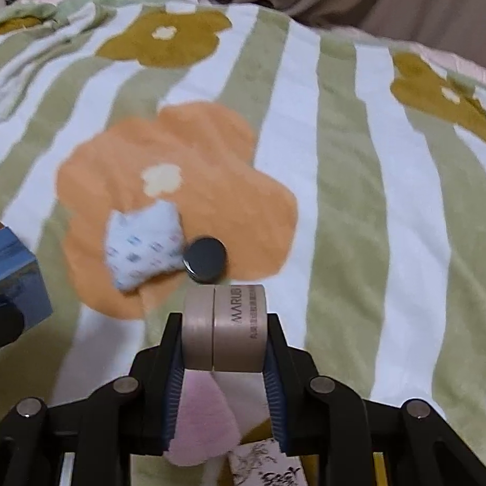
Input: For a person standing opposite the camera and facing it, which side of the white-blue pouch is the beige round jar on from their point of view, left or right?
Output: left
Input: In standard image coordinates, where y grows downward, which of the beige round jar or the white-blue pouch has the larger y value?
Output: the beige round jar
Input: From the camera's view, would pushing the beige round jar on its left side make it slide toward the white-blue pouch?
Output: no
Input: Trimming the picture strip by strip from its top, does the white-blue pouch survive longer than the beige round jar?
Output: no
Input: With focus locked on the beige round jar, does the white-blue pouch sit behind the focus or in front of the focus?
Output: behind the focus
